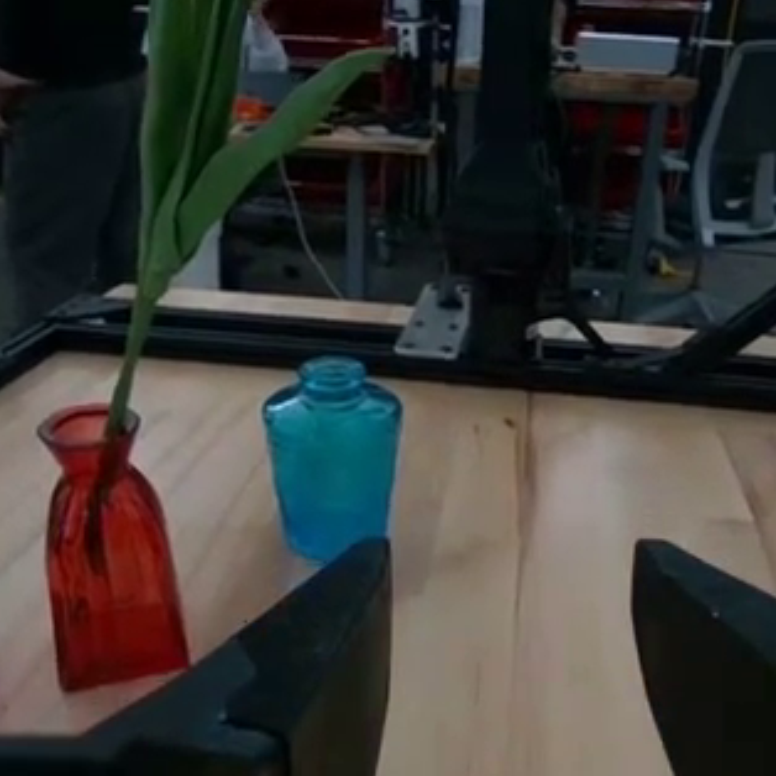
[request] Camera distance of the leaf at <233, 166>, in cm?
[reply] 22.7 cm
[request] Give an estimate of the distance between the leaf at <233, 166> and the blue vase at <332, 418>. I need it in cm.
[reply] 17.7 cm
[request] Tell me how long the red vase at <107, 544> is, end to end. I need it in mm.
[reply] 116 mm
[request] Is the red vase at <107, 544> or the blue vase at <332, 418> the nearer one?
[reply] the red vase
